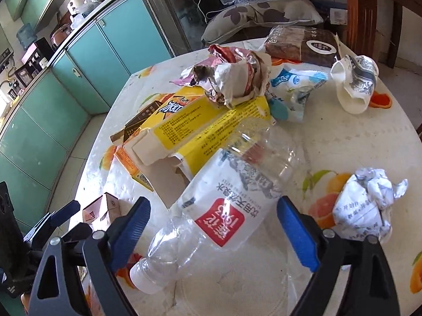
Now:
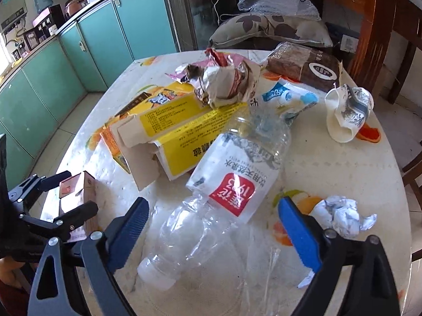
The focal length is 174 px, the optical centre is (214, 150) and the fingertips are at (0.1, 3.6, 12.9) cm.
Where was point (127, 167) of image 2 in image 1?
[149, 184]
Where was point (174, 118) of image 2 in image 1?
[191, 125]
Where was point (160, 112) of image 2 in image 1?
[174, 121]
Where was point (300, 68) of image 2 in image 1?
[299, 48]
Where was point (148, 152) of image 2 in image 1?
[170, 166]
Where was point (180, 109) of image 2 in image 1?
[195, 115]
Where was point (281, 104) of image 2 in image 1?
[290, 88]
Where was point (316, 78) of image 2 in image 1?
[316, 55]
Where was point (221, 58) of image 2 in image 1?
[227, 53]
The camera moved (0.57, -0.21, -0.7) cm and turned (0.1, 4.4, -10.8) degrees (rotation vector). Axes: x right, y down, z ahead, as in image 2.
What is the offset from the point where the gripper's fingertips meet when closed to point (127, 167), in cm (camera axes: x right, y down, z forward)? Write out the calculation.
Same point in image 1: (149, 184)
Lens distortion: too large to triangulate
Depth by eye ≈ 15.2 cm
Right of the camera ≈ -8.3 cm
Down from the camera ≈ 1.6 cm
From the fingertips = (right, down, depth) - fingertips = (-8.3, 1.6, 15.2) - (0.1, 3.6, 12.9) = (-8.4, -2.0, 2.3) cm
Would closing now pinch that exact spot? no
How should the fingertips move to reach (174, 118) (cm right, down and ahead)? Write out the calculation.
Same point in image 1: (191, 125)
Lens distortion: small
Without the rotation = (191, 125) rotated by (-0.1, -4.4, 10.8) degrees = (182, 120)
Parallax in x = 182 - 174 = 8 px, too small to triangulate
Depth by eye ≈ 15.7 cm
Right of the camera = (x - centre x) × depth / focal length = (174 - 214) × 15.7 / 174 = -3.6 cm
Down from the camera = (y - centre y) × depth / focal length = (118 - 150) × 15.7 / 174 = -2.9 cm
From the fingertips = (right, down, depth) - fingertips = (-3.6, -2.9, 15.7) - (0.1, 3.6, 12.9) = (-3.7, -6.5, 2.8) cm
Would closing now pinch that exact spot? no
